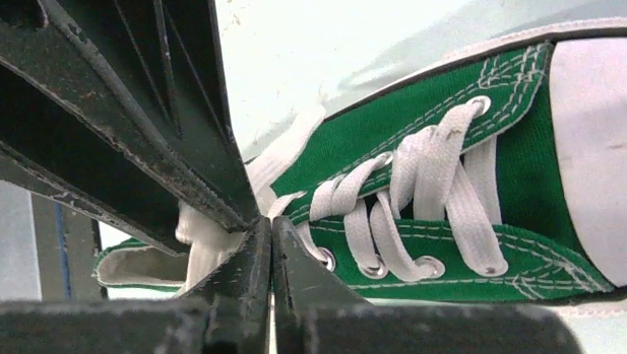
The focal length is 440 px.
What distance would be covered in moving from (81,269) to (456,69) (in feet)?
1.175

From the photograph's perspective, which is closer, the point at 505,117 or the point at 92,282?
the point at 505,117

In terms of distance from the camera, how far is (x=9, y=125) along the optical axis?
0.093m

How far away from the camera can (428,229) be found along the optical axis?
0.132 metres

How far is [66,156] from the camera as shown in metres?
0.104

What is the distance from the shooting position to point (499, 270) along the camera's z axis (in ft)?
0.423

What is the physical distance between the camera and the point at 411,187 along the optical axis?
13.9 centimetres

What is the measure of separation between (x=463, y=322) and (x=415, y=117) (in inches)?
5.15

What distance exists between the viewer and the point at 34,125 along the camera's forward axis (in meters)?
0.098

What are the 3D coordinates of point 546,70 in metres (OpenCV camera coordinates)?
(0.067, -0.031, 0.133)

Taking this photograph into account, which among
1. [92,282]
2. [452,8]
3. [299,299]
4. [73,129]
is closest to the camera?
[299,299]

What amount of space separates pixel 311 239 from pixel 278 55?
127mm

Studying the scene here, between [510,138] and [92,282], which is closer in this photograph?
[510,138]

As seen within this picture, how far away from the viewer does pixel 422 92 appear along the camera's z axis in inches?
6.32

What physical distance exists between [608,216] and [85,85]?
128mm

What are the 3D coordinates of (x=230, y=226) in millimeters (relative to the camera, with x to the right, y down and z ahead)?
(-25, 15, 127)

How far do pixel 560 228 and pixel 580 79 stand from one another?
0.041m

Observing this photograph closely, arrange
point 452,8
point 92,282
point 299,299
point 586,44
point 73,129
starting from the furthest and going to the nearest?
point 92,282 → point 452,8 → point 586,44 → point 73,129 → point 299,299

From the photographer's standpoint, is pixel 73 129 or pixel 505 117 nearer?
pixel 73 129

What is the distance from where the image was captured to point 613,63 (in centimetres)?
12.3

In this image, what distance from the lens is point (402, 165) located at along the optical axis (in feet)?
0.455

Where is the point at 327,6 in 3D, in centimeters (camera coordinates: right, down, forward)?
(0.7, -8.6, 22.1)

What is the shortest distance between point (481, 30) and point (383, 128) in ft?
0.189
